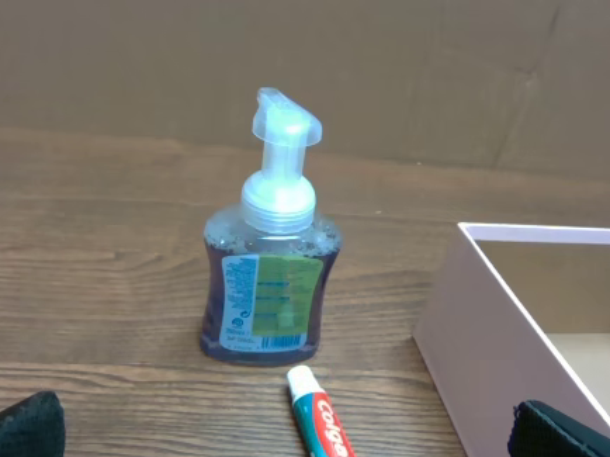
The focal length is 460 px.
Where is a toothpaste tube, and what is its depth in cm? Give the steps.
Location: (329, 453)
Endpoints: (307, 449), (344, 432)
Apparent span = sqrt((344 - 307)^2 + (449 - 432)^2) = 41 px
True span ≈ 2.3 cm
Depth = focal length * true span / apparent span = 460 * 2.3 / 41 = 25.8 cm
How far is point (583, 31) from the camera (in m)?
0.548
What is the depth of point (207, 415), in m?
0.275
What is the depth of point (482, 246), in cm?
30.2
